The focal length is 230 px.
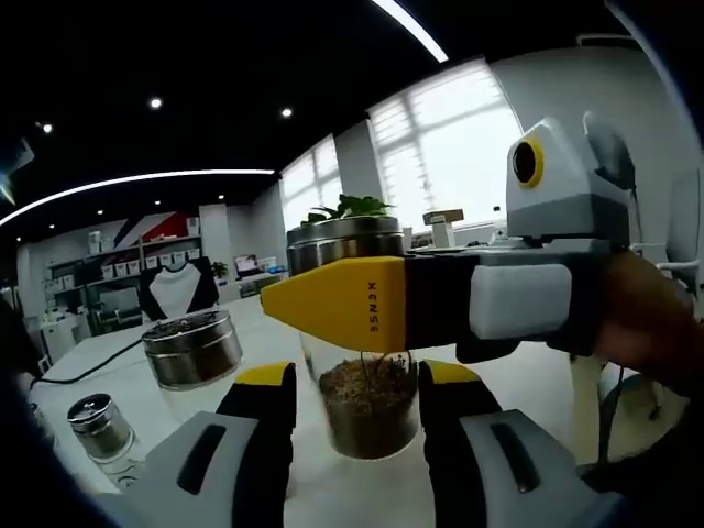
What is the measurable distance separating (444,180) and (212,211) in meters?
4.71

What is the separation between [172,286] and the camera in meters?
0.87

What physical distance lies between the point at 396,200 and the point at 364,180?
0.52 m

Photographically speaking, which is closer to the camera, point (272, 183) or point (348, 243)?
point (348, 243)

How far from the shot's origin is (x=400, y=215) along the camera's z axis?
2586 millimetres

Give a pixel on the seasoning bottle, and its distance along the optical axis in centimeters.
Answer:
[363, 402], 8.4 centimeters

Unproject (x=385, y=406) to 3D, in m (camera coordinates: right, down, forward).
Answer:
(0.011, 0.062, 0.084)

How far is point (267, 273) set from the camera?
3100 millimetres

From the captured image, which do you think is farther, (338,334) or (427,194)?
(427,194)

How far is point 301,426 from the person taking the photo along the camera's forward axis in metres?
0.16

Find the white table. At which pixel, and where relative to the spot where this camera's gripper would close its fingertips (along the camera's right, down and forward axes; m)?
[523,394], offset (0.140, 0.061, 0.008)

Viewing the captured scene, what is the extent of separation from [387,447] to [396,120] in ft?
9.60

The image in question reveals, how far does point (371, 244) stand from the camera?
8.7 centimetres

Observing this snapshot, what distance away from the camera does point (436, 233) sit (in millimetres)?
981

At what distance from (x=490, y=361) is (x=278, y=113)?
3.51 metres

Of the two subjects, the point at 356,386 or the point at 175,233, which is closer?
the point at 356,386

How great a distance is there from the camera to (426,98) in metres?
2.05

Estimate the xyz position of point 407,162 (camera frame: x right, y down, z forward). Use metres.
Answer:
(0.546, -1.123, 2.403)

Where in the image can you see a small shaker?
(101, 430)

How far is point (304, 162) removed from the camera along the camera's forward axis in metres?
3.64
